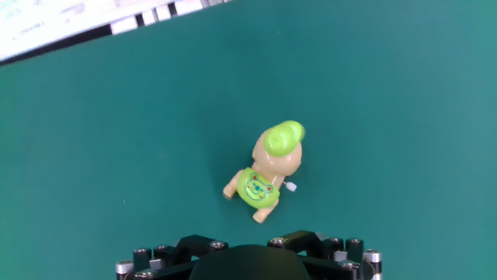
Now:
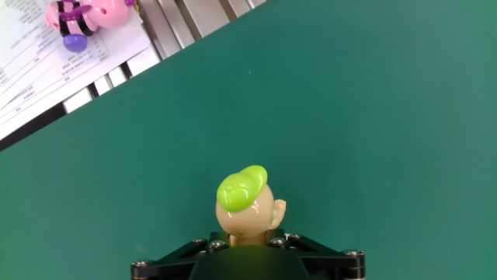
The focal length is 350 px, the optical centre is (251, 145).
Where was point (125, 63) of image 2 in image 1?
[172, 3]
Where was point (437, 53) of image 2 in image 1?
[424, 51]
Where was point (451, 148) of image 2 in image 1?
[420, 123]
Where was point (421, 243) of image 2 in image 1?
[385, 189]
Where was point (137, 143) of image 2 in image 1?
[172, 72]
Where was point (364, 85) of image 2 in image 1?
[366, 63]
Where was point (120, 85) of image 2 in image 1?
[166, 21]
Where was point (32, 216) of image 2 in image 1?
[66, 115]
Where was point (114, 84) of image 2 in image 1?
[159, 18]
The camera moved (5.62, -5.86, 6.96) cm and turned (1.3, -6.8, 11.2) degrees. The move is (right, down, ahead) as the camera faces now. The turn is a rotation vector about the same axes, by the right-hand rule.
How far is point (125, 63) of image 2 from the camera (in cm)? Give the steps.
Same point in image 1: (172, 3)
Lens distortion: small
Without the rotation = (172, 3) rotated by (-1.3, 6.8, -11.2) degrees = (191, 29)
Shift in x = 191 − 125 = 66 px
Pixels from centre = 191 − 251 = -60 px
Depth = (focal length × move right − pixels from centre × move ahead) / shift = (350 × 5.62 − (-60) × 6.96) / 66 = (1967 − (-417.6)) / 66 = 2384.6 / 66 = 36.1 cm
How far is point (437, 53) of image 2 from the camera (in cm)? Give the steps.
Same point in image 1: (424, 51)
Lens distortion: small
Without the rotation = (424, 51) rotated by (-1.3, 6.8, -11.2) degrees = (455, 16)
Shift in y = 16 − 53 = -37 px
Pixels from centre = 16 − 145 = -129 px
Depth = (focal length × move down − pixels from centre × move ahead) / shift = (350 × (-5.86) − (-129) × 6.96) / (-37) = (-2051 − (-897.84)) / (-37) = -1153.16 / (-37) = 31.2 cm
